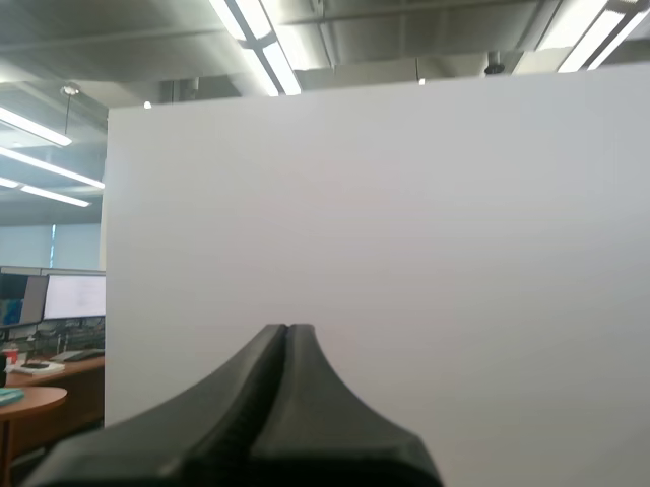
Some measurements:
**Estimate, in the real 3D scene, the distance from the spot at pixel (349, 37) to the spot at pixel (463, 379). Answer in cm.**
195.4 centimetres

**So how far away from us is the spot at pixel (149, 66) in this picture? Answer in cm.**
207.9 centimetres

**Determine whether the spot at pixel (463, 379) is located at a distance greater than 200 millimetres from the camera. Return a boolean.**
True

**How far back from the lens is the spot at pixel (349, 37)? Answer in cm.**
204.2 centimetres

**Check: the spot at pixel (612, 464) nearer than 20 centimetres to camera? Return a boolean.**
False

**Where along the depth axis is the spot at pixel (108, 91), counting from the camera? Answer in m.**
2.622 metres

